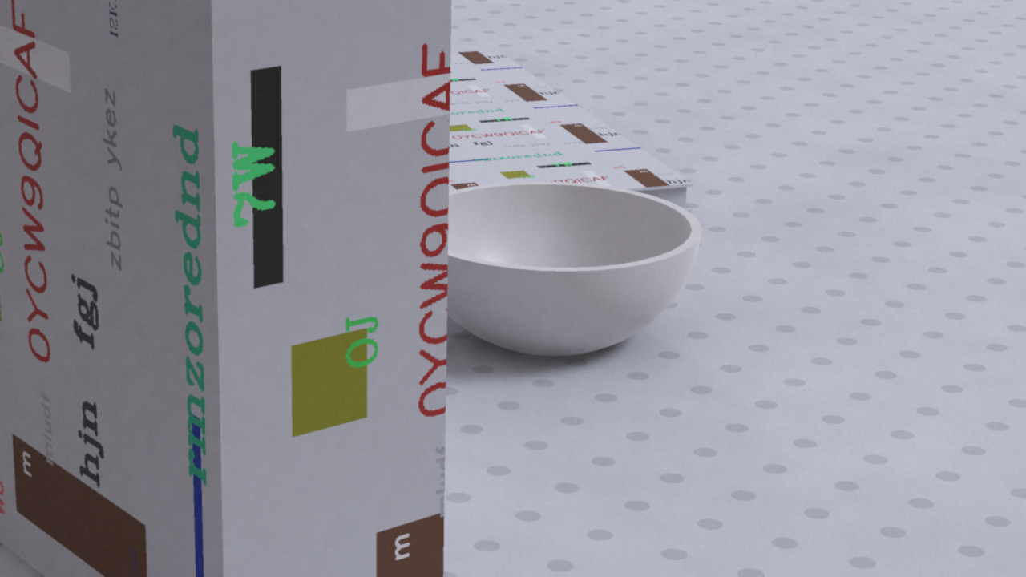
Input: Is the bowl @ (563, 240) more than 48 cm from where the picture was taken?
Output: yes
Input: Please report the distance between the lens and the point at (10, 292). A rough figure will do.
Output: Roughly 50 cm.
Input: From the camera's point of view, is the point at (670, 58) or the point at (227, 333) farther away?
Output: The point at (670, 58) is more distant.
